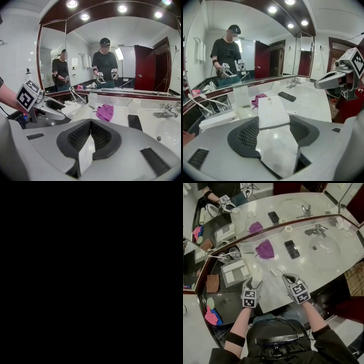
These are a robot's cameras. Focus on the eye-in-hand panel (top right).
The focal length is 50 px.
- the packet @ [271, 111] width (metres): 0.056
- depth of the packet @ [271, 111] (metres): 0.103
